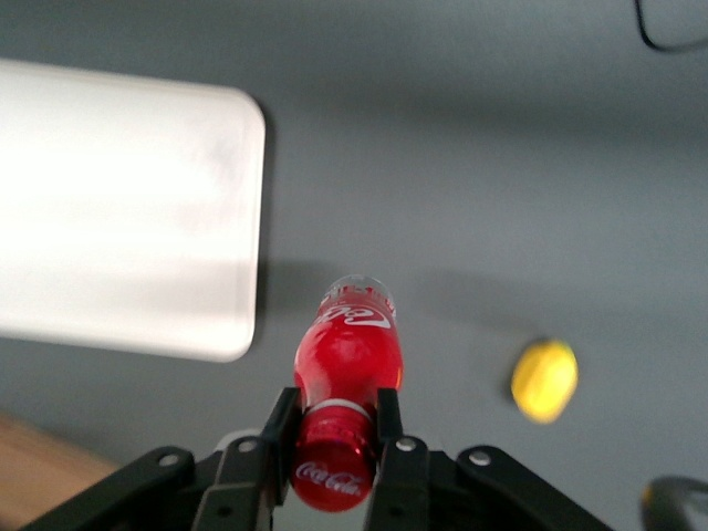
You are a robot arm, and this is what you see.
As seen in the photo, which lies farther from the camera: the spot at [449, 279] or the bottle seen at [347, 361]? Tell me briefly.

the spot at [449, 279]

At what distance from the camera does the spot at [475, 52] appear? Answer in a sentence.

It's 15.1 in away.

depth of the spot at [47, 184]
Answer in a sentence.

Its depth is about 16.2 in.

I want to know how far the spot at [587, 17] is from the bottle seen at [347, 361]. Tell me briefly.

Somewhere around 15.6 in.

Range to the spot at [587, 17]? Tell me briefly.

Roughly 14.8 in.

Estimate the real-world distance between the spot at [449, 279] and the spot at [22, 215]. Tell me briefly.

Straight line: 17.1 in.

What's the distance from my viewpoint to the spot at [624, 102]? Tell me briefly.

About 15.5 in.

